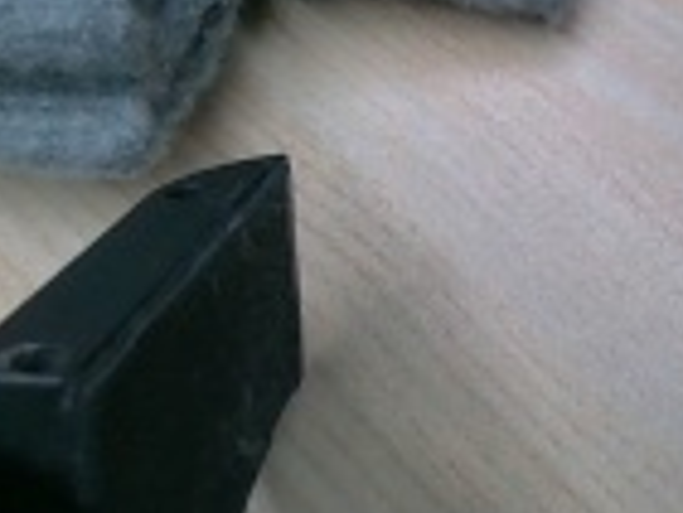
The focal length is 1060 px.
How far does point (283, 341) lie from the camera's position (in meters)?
0.092

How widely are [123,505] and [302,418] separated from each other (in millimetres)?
41

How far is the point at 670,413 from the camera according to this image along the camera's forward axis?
0.327ft

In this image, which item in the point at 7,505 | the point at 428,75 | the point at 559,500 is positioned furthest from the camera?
the point at 428,75

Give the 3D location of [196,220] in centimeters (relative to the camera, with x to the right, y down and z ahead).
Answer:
(-1.0, -0.3, 8.1)

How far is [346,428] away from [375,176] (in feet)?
0.089

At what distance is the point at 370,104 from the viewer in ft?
0.395

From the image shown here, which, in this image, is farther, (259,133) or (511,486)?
(259,133)

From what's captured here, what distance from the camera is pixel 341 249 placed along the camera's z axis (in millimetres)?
114

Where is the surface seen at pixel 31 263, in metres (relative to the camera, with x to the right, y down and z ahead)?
(-0.031, 0.000, 0.121)

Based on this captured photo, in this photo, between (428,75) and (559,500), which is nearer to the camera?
(559,500)

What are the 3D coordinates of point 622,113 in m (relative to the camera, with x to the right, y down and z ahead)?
(0.031, -0.016, 0.113)

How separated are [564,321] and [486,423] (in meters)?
0.013

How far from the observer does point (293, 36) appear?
4.97 inches

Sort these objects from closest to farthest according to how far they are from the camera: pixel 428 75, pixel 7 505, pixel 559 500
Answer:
pixel 7 505 → pixel 559 500 → pixel 428 75

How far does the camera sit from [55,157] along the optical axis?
0.111 metres

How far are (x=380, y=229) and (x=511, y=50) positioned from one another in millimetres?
26

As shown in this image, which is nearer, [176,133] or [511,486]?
[511,486]

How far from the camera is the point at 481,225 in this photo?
0.366ft

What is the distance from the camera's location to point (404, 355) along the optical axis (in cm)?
10.8

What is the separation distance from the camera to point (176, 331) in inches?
2.87
